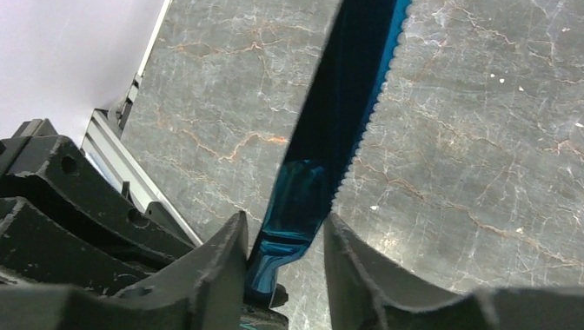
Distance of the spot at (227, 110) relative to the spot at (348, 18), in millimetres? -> 350mm
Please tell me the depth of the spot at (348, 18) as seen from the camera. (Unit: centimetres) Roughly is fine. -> 8cm
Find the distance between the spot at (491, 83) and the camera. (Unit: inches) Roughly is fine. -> 10in
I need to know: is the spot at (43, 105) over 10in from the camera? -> Yes
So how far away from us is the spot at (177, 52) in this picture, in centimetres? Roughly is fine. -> 47cm
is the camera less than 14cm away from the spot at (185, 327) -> Yes
